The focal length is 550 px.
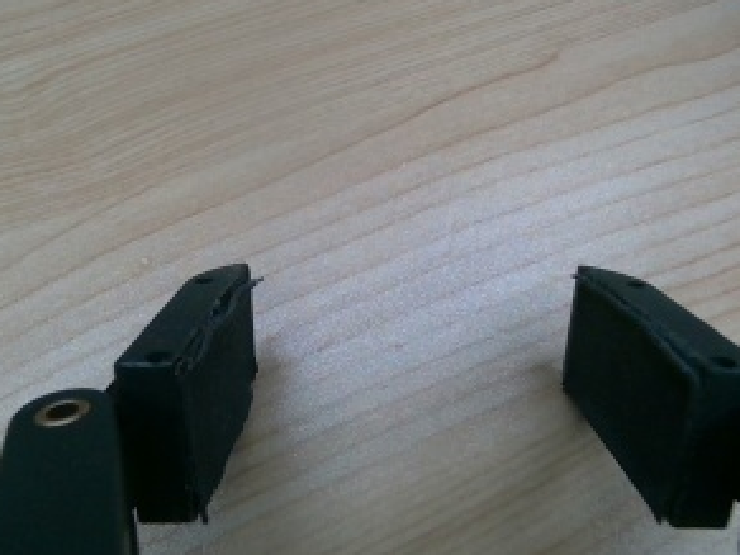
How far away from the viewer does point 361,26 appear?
6.29 inches

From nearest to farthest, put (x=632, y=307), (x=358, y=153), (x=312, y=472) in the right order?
(x=632, y=307) → (x=312, y=472) → (x=358, y=153)

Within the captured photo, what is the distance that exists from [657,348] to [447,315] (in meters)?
0.05

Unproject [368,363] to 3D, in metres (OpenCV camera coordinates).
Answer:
(0.000, 0.017, 0.109)

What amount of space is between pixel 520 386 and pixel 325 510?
4.3 centimetres

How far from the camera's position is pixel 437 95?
0.15 meters

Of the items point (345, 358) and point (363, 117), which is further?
point (363, 117)

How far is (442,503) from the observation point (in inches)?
3.77

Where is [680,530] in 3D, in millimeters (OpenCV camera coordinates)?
(53, 43, 94)

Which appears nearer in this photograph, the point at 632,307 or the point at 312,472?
the point at 632,307

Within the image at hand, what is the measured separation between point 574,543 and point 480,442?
0.02 metres

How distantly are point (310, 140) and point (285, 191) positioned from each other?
0.056 ft

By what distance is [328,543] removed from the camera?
0.09 meters

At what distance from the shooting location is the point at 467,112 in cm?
14.3

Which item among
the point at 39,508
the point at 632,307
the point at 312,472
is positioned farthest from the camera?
the point at 312,472

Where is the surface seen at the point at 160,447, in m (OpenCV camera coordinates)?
(-0.026, 0.021, 0.067)

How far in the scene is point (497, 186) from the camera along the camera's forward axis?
13.1 centimetres

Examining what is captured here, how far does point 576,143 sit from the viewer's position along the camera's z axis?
0.14 m

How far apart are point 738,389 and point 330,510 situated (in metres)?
0.07

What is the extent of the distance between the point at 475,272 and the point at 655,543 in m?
0.06

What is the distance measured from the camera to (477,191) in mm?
130

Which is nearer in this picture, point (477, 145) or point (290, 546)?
point (290, 546)

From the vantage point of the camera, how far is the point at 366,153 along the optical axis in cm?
13.6
